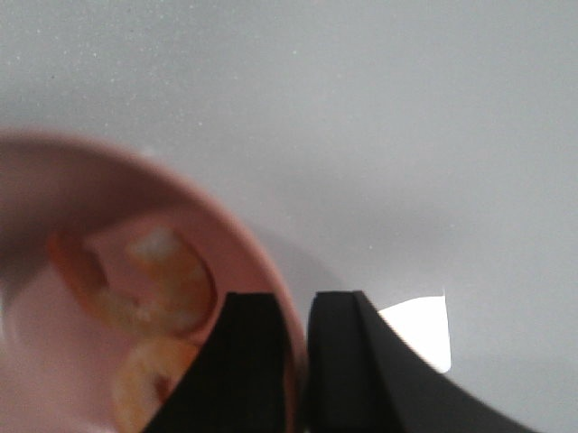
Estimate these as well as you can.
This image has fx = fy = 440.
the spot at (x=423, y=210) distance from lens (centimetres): 15
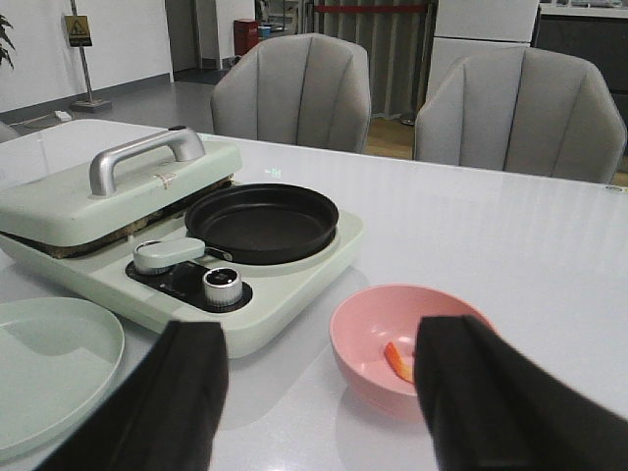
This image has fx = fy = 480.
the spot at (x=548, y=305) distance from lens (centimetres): 51
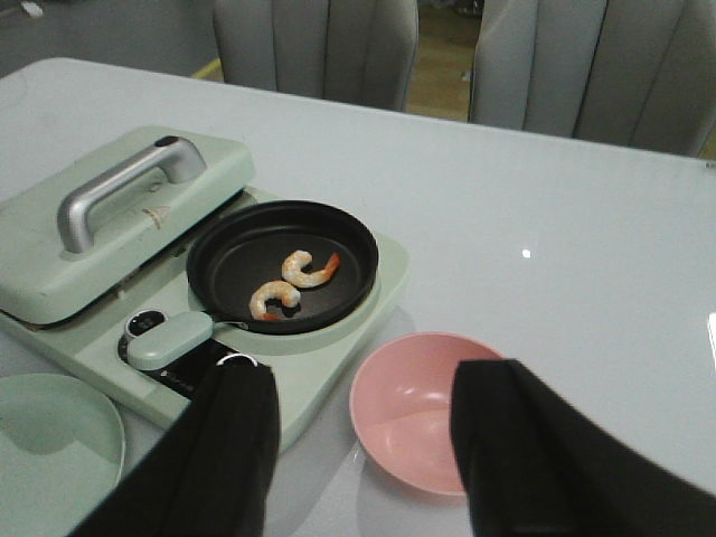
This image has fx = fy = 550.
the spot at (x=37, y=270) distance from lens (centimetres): 41
